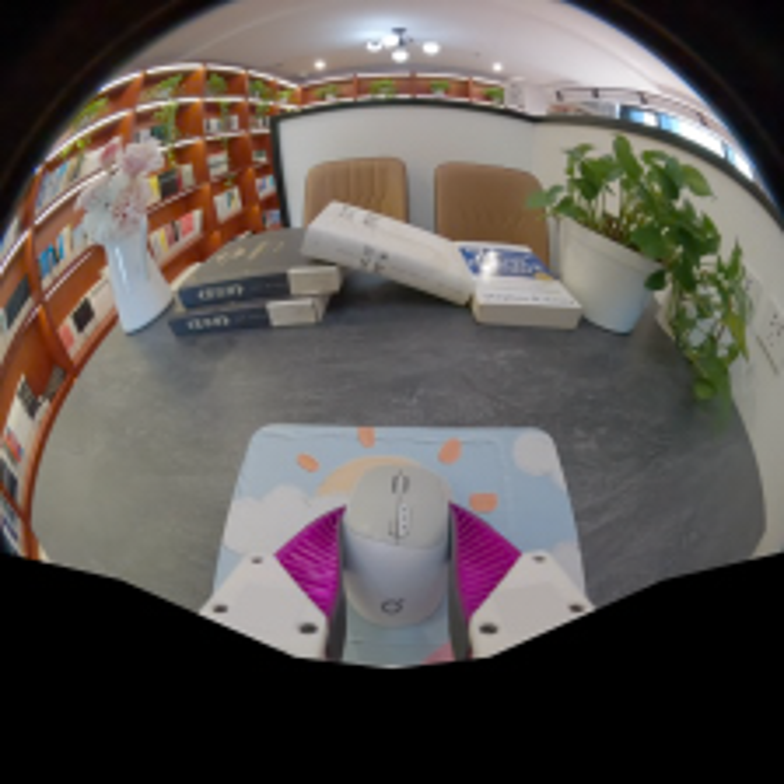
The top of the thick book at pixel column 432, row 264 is 107mm above the table.
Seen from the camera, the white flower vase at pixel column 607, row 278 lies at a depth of 288mm.
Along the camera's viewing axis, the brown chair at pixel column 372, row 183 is 981mm out.
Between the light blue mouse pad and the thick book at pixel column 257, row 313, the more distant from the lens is the thick book.
